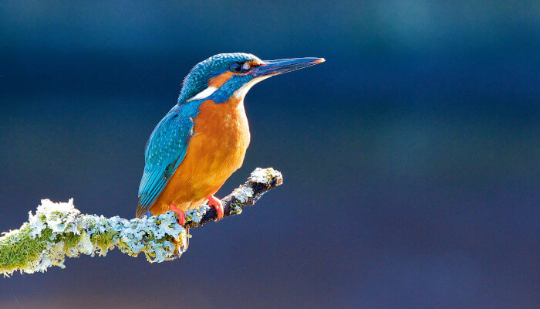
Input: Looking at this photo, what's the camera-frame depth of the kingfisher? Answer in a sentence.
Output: Its depth is about 37.1 centimetres.
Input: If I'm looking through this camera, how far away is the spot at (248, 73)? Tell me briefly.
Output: About 38.1 centimetres from the camera.
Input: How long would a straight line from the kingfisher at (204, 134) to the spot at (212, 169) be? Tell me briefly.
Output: About 1.9 centimetres apart.
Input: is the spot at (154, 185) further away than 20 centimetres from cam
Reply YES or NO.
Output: YES.
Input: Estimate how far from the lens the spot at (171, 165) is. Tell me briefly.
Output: Roughly 37.8 centimetres.
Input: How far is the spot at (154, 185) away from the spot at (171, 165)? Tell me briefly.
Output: About 1.5 centimetres.
